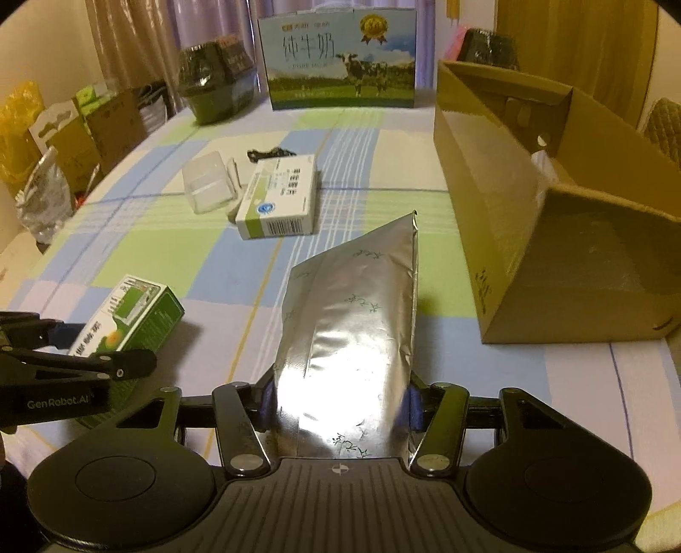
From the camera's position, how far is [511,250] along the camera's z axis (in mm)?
157

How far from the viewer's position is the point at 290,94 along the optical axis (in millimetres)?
509

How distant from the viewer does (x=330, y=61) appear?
0.45m

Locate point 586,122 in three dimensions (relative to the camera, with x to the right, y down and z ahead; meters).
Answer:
(0.329, -0.229, 0.282)

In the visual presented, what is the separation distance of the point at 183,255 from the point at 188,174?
14.7cm

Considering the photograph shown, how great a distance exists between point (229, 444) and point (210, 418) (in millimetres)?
27

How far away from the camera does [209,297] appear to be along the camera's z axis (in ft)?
0.84

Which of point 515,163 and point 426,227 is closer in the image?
point 515,163

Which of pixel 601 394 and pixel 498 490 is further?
pixel 601 394

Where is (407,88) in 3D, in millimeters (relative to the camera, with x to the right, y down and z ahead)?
(121, -367, 474)

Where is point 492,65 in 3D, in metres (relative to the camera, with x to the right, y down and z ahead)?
(0.245, -0.368, 0.370)

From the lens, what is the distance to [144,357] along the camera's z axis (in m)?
0.17

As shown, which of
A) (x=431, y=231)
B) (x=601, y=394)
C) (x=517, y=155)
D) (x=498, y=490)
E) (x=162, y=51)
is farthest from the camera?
(x=162, y=51)

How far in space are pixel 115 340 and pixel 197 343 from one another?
0.223ft

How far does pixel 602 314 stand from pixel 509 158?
0.13 meters

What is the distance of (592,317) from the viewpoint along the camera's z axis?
17.0cm

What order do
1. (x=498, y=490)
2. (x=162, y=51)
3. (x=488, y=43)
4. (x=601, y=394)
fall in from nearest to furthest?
(x=498, y=490)
(x=601, y=394)
(x=488, y=43)
(x=162, y=51)

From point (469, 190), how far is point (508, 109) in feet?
0.77

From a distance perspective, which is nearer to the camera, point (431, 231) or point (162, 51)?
point (431, 231)

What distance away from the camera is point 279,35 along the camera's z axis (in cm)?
41.2

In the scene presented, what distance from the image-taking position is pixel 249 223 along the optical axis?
287 millimetres

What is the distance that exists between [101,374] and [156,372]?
0.308ft

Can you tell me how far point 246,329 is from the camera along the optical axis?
9.11 inches
